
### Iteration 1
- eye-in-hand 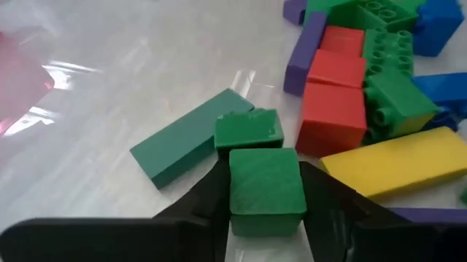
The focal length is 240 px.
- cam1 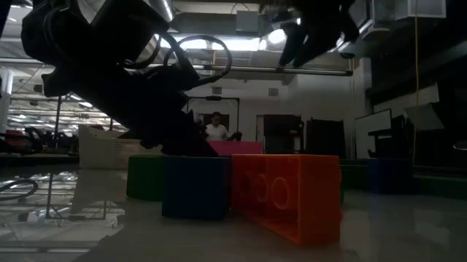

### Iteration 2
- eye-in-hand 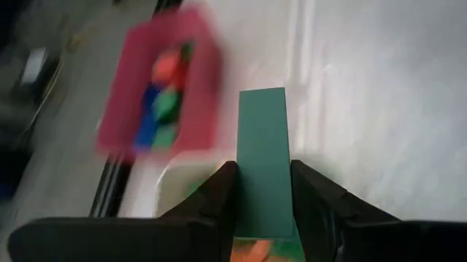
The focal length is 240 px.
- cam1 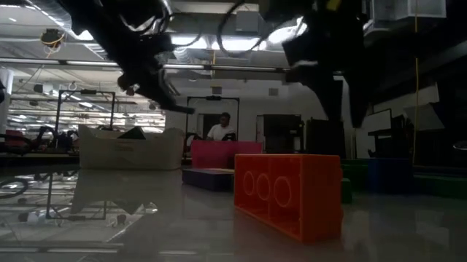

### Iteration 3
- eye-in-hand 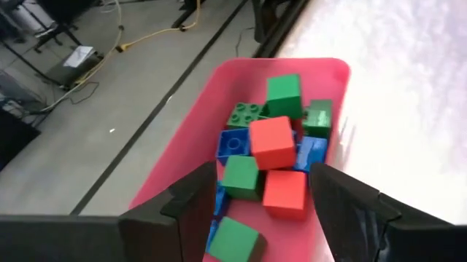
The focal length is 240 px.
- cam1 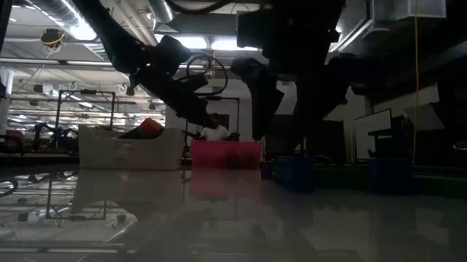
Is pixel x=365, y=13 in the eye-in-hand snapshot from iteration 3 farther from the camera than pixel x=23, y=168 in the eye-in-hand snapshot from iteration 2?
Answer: No.
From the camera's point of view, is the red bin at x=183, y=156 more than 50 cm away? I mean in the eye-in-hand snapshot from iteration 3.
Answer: No.
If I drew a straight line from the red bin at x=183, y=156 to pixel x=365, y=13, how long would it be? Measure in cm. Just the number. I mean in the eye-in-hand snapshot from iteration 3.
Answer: 32.4
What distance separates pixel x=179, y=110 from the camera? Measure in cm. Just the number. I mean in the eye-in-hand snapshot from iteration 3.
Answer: 168.7
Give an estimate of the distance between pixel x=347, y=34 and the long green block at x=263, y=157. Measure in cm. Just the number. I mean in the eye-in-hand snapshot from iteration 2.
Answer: 22.3
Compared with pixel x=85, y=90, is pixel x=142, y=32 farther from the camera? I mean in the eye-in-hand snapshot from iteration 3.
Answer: Yes.
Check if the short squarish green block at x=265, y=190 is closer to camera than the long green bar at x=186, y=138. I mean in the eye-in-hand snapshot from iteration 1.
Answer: Yes.
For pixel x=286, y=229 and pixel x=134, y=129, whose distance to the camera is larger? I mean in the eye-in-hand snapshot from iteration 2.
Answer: pixel x=134, y=129
